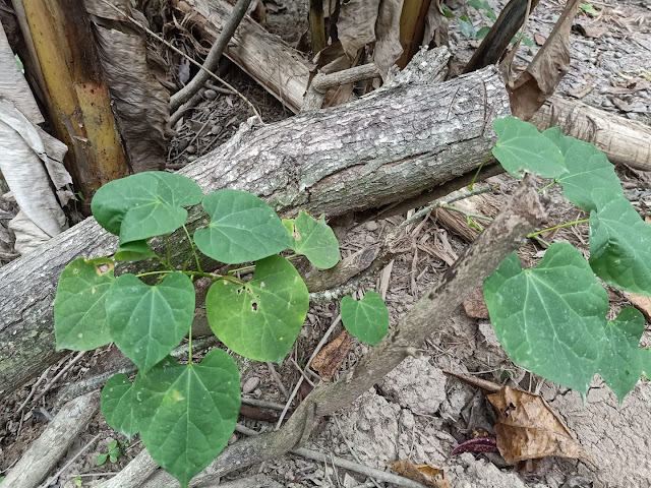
Before I do anything, I need to know how wide the plant stem at (x=558, y=227) is.
Answer: 0.3 cm.
In the real world, how long is the plant stem at (x=558, y=227)?
A: 12.3 cm B: 6.6 cm
Answer: B
Tell me how wide the curled dry leaf at (x=531, y=428) is.
A: 5.2 cm B: 1.8 cm C: 8.9 cm D: 3.1 cm
Answer: C
Tell me the width of the green leaf at (x=550, y=315) in the real world.
A: 14.1 cm B: 20.7 cm
Answer: A
How long is the curled dry leaf at (x=531, y=428), measured along its longest visible side?
A: 5.5 cm B: 15.8 cm C: 9.4 cm
Answer: B
